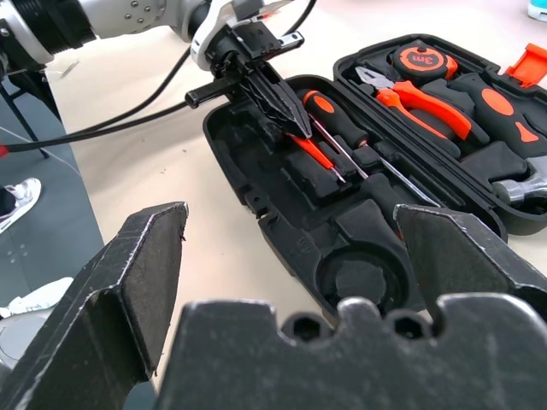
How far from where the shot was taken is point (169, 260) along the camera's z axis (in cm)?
8.6

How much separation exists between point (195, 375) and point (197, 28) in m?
0.310

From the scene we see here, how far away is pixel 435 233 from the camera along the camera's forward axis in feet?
0.270

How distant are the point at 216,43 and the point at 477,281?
26.8cm

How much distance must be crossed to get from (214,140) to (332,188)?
116 millimetres

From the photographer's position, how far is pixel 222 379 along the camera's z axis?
0.132ft

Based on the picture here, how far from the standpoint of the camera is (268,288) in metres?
0.241

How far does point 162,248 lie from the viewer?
7.9 centimetres

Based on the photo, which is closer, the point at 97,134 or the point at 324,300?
the point at 324,300

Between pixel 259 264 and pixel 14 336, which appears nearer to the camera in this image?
pixel 259 264

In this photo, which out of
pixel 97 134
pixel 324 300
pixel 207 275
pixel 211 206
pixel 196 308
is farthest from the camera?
pixel 97 134

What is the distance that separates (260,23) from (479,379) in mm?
305

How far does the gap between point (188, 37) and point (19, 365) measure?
31.6 cm

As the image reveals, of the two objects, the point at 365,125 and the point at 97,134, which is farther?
the point at 97,134

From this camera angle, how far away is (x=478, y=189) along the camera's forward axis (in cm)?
24.8

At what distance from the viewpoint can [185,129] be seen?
35.4 centimetres

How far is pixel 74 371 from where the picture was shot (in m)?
0.053

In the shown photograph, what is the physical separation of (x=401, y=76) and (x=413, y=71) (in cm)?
1.2

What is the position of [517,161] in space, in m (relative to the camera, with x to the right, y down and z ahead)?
(0.191, -0.031, 0.266)

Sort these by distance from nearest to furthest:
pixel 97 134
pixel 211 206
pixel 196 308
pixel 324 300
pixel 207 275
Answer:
1. pixel 196 308
2. pixel 324 300
3. pixel 207 275
4. pixel 211 206
5. pixel 97 134

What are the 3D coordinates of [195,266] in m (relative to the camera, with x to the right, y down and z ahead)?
(-0.057, 0.048, 0.254)

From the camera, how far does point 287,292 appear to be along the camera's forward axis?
9.40 inches

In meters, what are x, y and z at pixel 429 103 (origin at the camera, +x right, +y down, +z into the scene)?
(0.144, -0.090, 0.312)
